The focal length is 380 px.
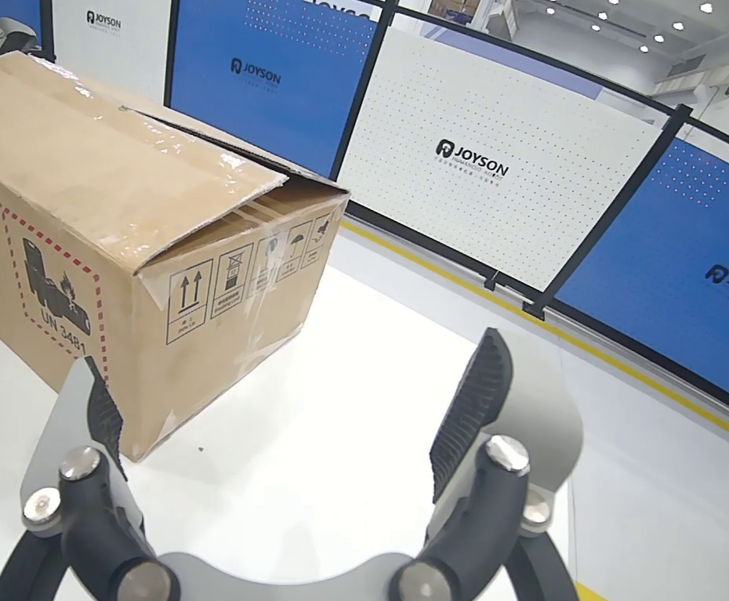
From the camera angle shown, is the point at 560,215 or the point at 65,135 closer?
the point at 65,135

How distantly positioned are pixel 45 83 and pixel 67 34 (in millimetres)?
3593

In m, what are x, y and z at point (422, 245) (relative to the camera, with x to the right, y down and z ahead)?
(0.355, -0.323, 2.599)

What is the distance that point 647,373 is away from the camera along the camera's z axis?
2.35 metres

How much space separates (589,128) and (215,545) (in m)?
2.46

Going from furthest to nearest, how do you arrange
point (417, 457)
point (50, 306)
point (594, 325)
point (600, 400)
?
point (594, 325), point (600, 400), point (417, 457), point (50, 306)

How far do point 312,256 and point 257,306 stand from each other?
3.02 inches

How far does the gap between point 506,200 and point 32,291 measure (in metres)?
2.42

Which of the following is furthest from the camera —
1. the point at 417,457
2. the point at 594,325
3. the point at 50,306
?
the point at 594,325

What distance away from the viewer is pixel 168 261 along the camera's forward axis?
0.586 feet

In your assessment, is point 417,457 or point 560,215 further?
point 560,215

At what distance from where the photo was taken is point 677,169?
2.04 m

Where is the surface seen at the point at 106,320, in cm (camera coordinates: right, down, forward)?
(-13.9, 1.2, 18.3)

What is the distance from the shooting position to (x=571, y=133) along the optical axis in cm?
213.0

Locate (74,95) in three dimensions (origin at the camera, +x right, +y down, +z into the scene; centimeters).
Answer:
(-21.4, -15.2, 24.8)

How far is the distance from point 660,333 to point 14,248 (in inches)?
113.37

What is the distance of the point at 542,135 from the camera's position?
7.127 feet

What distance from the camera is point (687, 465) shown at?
1.76 m

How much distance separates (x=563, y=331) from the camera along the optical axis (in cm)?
236.9

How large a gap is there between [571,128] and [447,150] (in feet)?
2.04

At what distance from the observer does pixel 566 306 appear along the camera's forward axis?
2.47 m

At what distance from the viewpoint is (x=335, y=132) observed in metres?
2.48

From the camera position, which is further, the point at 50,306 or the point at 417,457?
the point at 417,457
